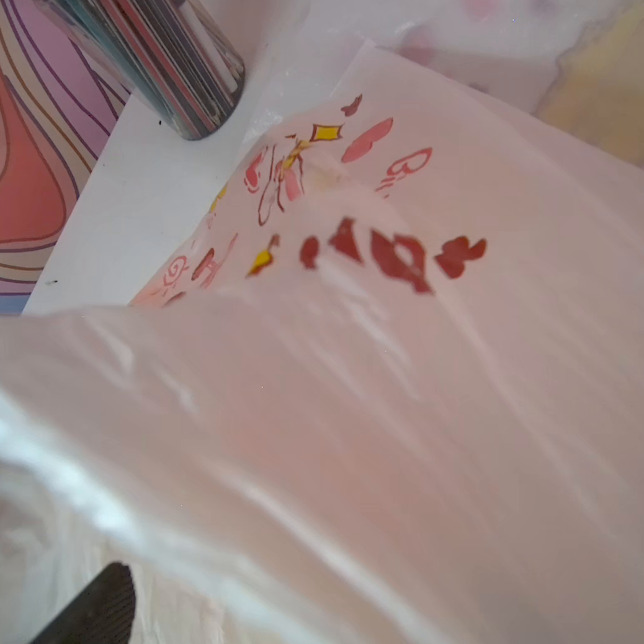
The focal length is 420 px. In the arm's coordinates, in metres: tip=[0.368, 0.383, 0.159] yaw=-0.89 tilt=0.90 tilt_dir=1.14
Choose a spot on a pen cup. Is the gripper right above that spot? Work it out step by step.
Pen cup: at (170, 60)
Spot straight below the gripper: (435, 539)
Error right in the image ≈ -0.153 m
Error up in the image ≈ 0.310 m
Image right, in the arm's axes = (cos(yaw), sin(yaw)) = (cos(-0.89), sin(-0.89)) = (0.629, -0.777)
Image up, in the arm's axes = (-sin(yaw), cos(yaw)) = (0.777, 0.629)
Move = error right × image right + error up × image up = -0.153 × (0.629, -0.777) + 0.310 × (0.777, 0.629) = (0.145, 0.314) m
Goal = tip + move = (0.368, 0.383) + (0.145, 0.314) = (0.513, 0.697) m
Distance to move = √(0.145² + 0.314²) = 0.346 m
Lined up (within 0.02 m)? 0.346 ≥ 0.02, so no
